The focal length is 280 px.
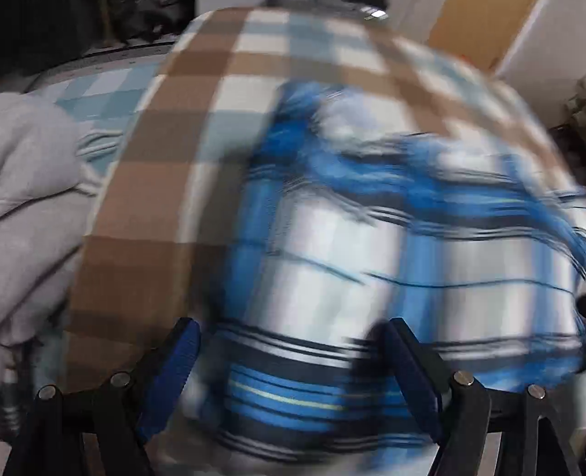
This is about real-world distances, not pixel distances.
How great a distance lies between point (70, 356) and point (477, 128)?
466 millimetres

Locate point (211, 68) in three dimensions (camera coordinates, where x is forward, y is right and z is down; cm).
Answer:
(26.5, -8.8, -18.6)

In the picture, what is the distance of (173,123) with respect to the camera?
0.210 meters

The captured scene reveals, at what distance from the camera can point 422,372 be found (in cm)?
7.7

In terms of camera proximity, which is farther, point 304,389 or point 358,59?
point 358,59

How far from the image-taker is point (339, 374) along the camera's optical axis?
104 mm

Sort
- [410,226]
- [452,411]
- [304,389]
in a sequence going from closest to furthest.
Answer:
1. [452,411]
2. [304,389]
3. [410,226]

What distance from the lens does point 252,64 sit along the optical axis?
28.0cm

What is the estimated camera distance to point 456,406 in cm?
6.0

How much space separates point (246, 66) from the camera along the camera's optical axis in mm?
276

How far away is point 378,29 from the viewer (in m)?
0.402

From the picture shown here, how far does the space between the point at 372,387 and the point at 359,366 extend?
1.2 centimetres

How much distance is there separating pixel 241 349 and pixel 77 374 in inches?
4.00

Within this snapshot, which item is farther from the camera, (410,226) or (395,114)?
(395,114)

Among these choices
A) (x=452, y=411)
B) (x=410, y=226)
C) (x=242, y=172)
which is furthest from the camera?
(x=242, y=172)

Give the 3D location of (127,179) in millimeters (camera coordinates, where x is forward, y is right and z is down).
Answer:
(175, -116, -43)

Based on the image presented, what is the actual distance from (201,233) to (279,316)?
8.3 centimetres

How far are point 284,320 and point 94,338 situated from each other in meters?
0.110

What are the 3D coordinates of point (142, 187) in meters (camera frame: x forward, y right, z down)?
(0.173, -0.101, -0.035)

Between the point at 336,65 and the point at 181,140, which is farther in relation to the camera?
the point at 336,65

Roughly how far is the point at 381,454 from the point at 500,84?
0.693 m

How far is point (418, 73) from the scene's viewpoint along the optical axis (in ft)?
1.121

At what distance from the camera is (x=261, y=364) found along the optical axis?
10.1cm
